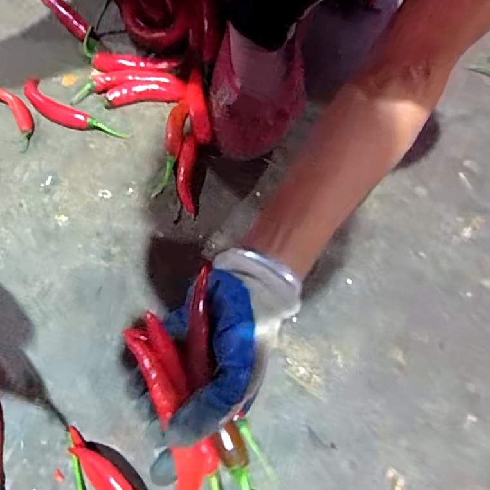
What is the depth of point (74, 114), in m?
0.465
